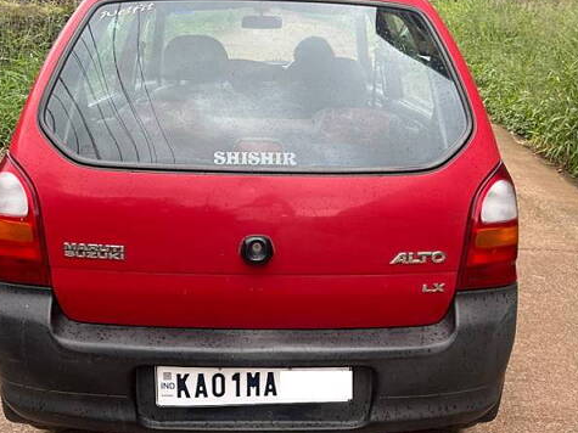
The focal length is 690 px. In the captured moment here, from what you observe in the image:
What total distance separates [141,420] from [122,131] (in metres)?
0.79

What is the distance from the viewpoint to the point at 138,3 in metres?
2.13

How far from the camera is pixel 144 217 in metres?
1.78

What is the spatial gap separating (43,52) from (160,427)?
6896 millimetres

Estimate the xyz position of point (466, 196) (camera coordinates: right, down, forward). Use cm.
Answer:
(48, -6, 189)

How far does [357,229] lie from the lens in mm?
1815

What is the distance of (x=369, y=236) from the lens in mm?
1821

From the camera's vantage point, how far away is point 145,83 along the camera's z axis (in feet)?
6.73

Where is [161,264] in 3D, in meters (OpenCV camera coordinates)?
(-0.34, 0.13, 1.81)

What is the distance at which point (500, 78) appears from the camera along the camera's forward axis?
8364mm

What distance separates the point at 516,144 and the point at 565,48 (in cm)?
102

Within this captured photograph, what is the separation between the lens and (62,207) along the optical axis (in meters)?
1.79

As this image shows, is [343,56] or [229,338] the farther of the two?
[343,56]

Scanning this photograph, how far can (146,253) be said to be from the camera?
180cm

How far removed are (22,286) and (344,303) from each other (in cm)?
88

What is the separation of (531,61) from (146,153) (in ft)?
22.9

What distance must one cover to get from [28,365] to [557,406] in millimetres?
1959

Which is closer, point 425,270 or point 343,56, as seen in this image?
point 425,270

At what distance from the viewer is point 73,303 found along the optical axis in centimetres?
184

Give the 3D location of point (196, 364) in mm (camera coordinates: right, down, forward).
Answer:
(-244, 390, 1818)
